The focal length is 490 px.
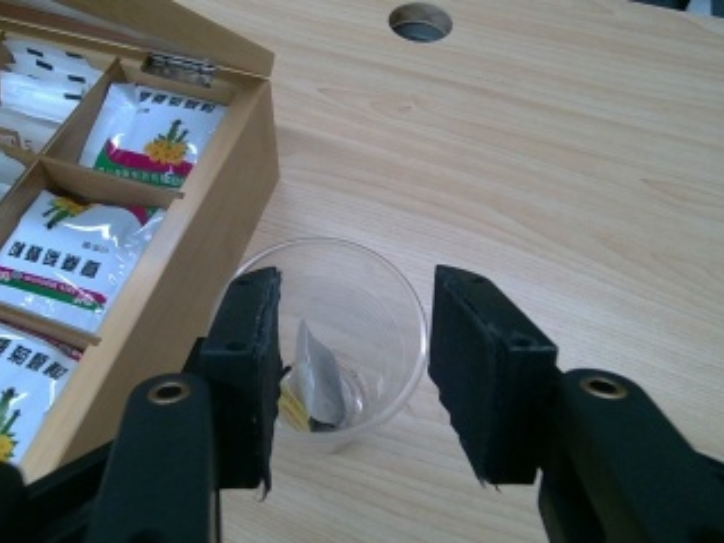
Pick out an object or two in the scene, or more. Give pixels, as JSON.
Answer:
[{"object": "plastic cup", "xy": [378, 304]}]

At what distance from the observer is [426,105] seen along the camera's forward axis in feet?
1.130

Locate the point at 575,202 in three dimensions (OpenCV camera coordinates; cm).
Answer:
(12.9, -4.2, 31.2)

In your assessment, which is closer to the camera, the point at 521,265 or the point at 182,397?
the point at 182,397

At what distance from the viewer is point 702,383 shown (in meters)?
0.263

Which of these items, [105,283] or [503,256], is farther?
[503,256]

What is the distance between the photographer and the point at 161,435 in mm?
58

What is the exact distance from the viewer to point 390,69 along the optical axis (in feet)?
1.182

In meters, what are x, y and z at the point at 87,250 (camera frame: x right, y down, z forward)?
(-0.112, -0.009, 0.191)

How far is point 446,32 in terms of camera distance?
1.270ft

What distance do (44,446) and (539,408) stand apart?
15.3cm

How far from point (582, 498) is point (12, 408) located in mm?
178

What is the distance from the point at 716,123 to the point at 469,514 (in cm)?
31.3

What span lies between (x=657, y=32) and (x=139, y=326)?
435 millimetres

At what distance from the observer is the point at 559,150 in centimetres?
33.2

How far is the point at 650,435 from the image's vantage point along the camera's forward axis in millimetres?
62

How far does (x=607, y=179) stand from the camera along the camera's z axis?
0.323 metres

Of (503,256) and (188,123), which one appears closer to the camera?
(188,123)
